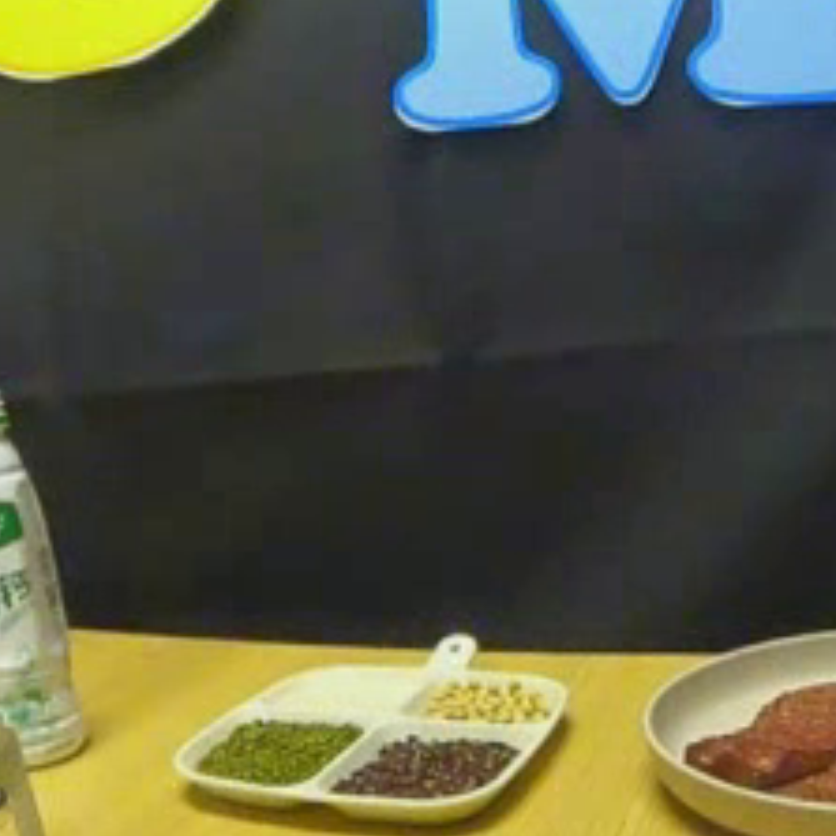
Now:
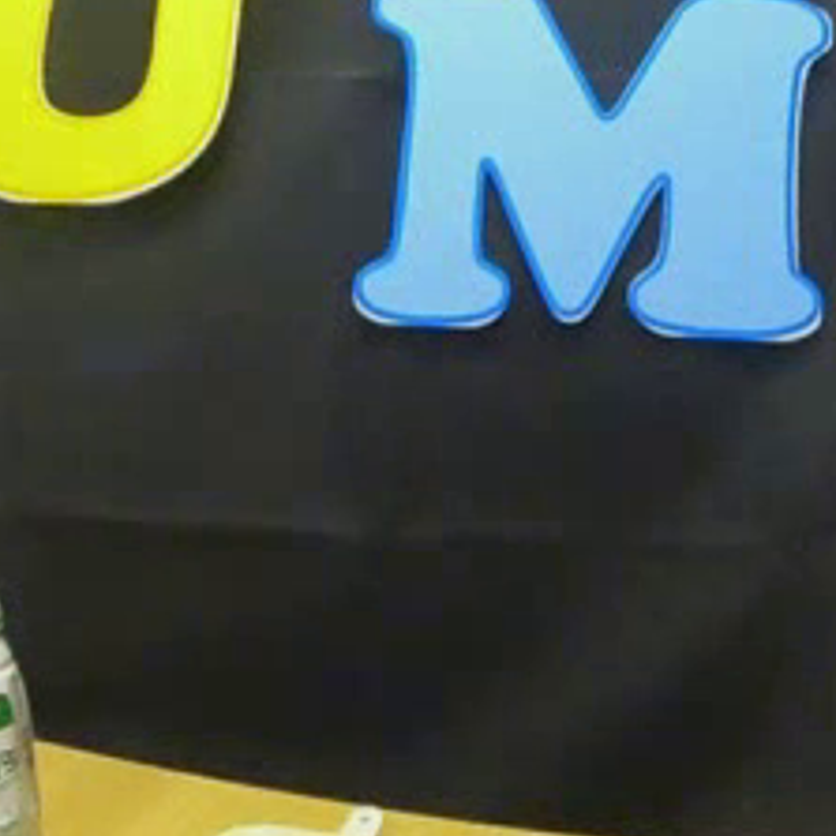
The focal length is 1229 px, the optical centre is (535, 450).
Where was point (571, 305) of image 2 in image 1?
[629, 85]
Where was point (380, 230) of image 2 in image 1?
[416, 39]
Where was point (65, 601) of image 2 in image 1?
[133, 485]
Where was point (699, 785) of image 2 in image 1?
out of view
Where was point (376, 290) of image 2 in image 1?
[419, 97]
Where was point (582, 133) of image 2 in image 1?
out of view
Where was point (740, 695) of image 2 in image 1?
out of view
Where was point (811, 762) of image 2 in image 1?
out of view
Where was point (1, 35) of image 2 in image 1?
out of view
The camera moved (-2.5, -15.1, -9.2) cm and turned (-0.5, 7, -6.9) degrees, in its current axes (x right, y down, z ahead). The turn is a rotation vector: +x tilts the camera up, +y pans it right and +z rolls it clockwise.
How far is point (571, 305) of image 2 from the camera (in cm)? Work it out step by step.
In image 1: (629, 85)
Lens distortion: too large to triangulate
Depth ≈ 85.3 cm
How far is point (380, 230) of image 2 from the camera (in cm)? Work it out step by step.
In image 1: (416, 39)
Lens distortion: too large to triangulate
Depth ≈ 85.3 cm
